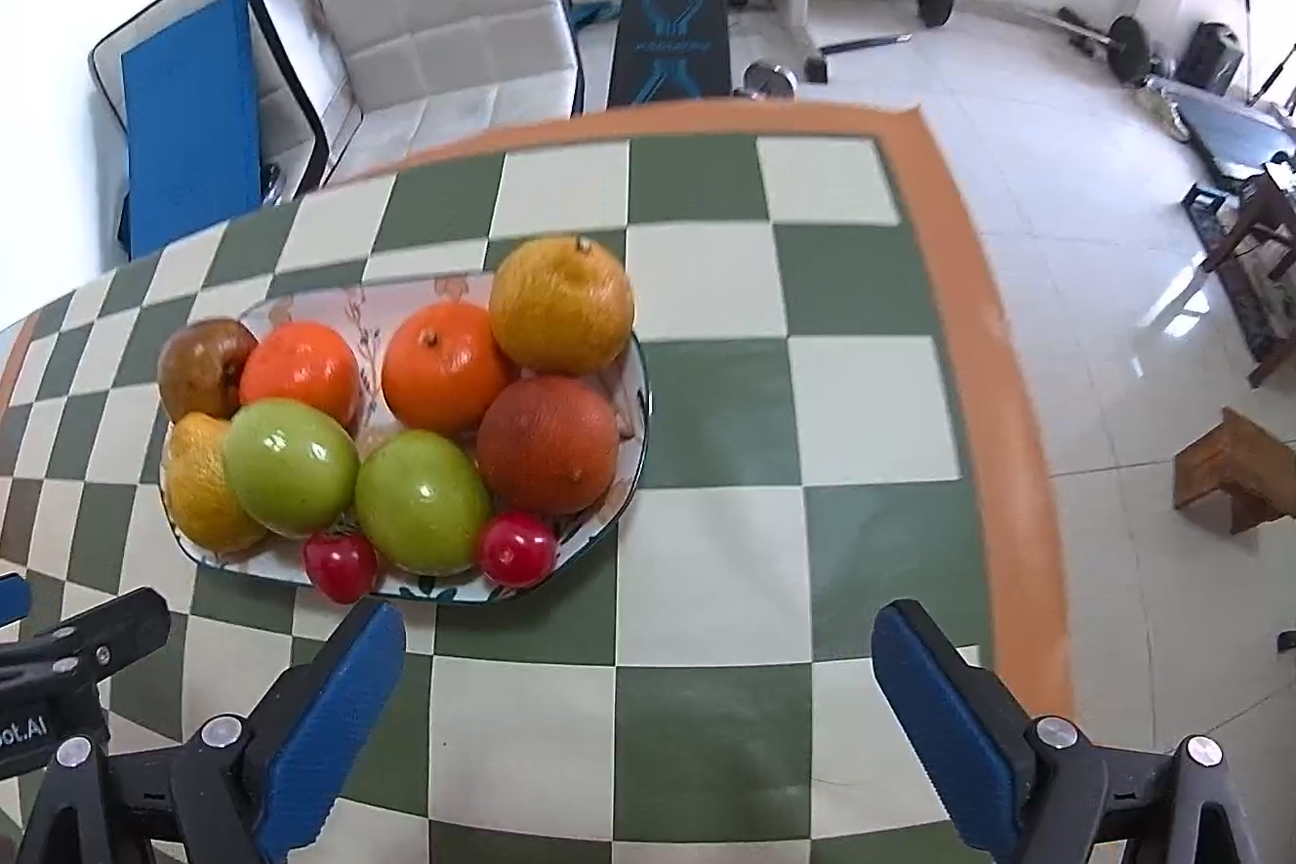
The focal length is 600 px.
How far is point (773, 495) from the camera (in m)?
0.25
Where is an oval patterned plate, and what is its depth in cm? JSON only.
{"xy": [366, 311], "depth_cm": 29.4}
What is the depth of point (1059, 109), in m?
1.36
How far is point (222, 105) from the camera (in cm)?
68.2
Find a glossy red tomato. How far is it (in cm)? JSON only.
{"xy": [518, 550], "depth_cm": 20.5}
